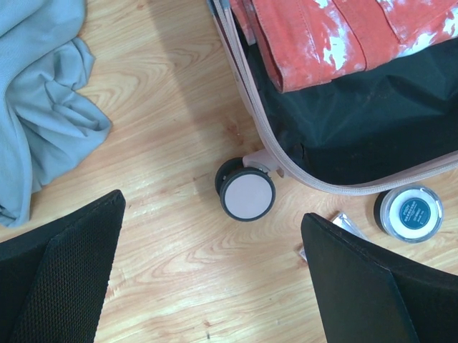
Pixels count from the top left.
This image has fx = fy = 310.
Operator: How wide is the wheel at (244, 184), for grasping purposes (m)?
Robot: 0.07 m
Operator: I want to know how far the wheel at (244, 184) is from the camera. Answer in m.
Robot: 0.29 m
